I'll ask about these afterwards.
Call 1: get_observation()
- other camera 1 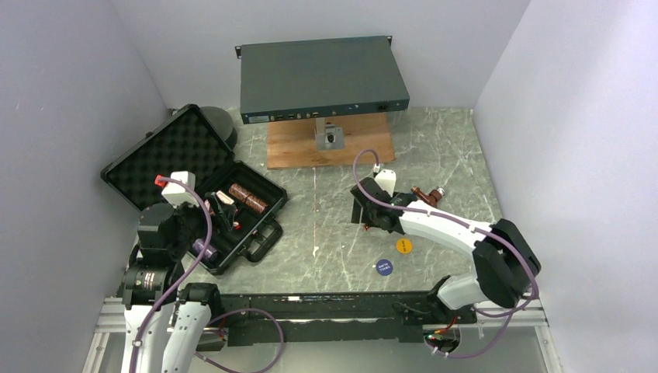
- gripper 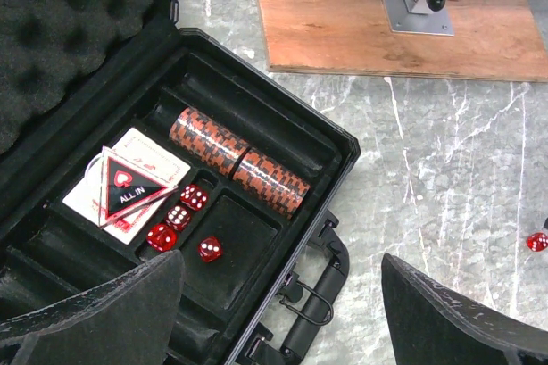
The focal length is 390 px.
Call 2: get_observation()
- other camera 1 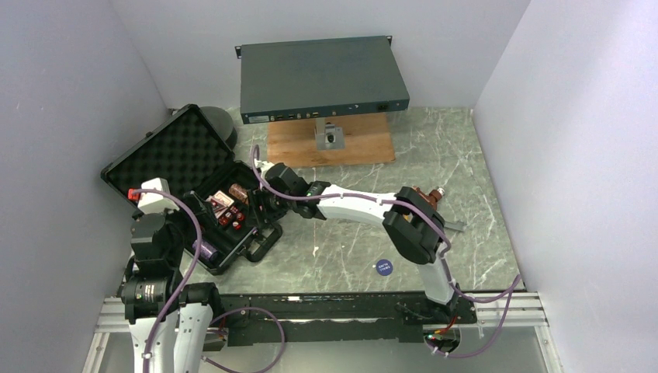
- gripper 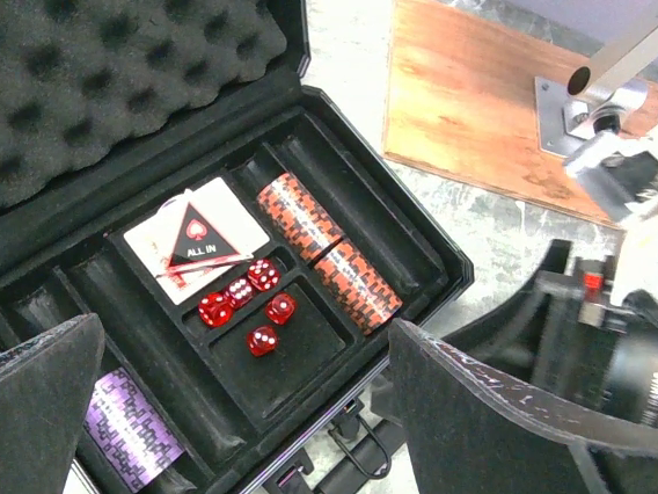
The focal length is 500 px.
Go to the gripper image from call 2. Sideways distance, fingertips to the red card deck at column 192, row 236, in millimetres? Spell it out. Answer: forty-six millimetres to the left
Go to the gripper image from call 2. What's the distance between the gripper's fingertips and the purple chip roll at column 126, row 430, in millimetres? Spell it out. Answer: one hundred eighty-nine millimetres
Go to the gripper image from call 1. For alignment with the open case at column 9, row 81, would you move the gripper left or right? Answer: left
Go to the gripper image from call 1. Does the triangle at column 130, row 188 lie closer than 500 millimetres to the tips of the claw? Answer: yes
